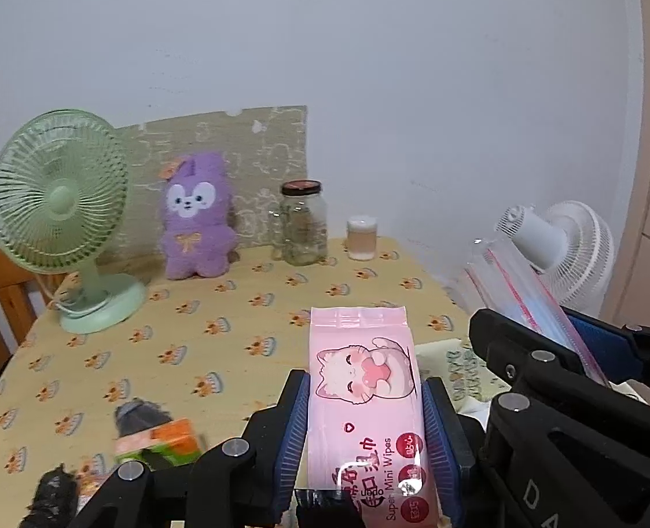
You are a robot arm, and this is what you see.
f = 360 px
lens-to-point at x=123, y=95 distance: 54.5 centimetres
farther object (the point at x=234, y=321 | the point at x=186, y=477): the point at x=234, y=321
deeper object, the yellow table at x=220, y=341 vs the point at x=406, y=285: the point at x=406, y=285
est. distance the yellow table at x=220, y=341 to the point at x=234, y=321: 4.6 centimetres
camera-to-point at x=542, y=63 distance: 66.6 centimetres
the point at x=395, y=92/the point at x=204, y=372 farther from lens: the point at x=395, y=92
